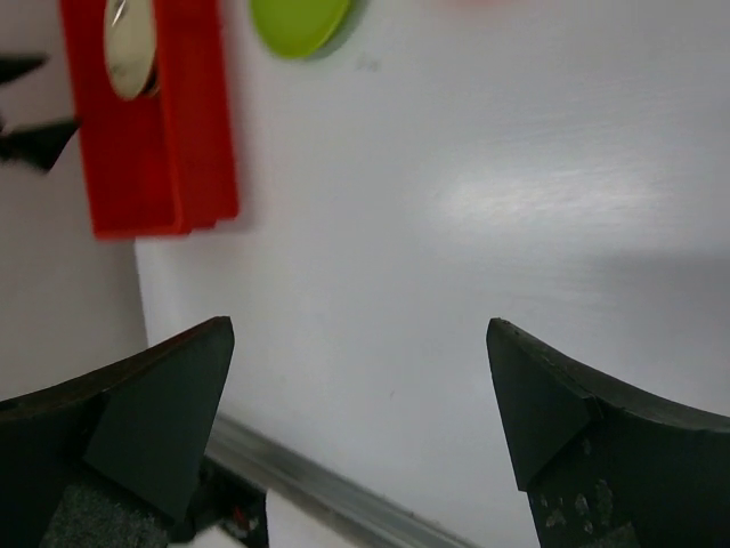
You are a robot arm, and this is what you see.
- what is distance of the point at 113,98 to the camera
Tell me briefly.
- Approximately 63.7 cm.
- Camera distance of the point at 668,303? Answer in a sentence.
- That's 24.0 cm.
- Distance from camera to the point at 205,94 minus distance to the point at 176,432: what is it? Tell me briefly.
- Looks like 36.1 cm.
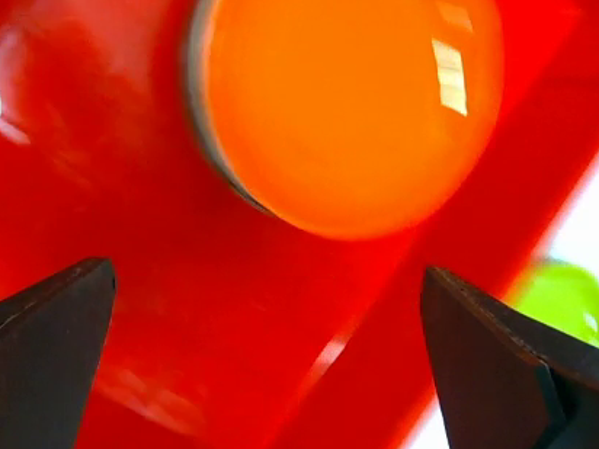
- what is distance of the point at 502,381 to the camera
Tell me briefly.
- Approximately 9.3 cm.
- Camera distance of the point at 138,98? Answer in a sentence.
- That's 27.8 cm.
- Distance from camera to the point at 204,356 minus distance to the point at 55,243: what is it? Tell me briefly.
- Looks like 4.8 cm.
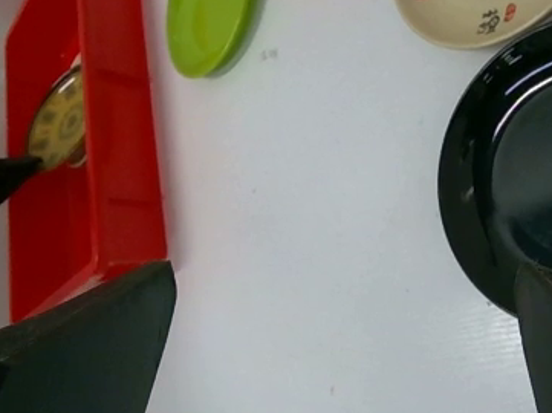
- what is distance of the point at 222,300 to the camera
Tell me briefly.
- Approximately 54.1 cm.
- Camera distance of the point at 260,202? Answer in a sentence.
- That's 50.3 cm.
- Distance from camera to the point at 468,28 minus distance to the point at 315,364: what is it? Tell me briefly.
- Looks like -10.2 cm.
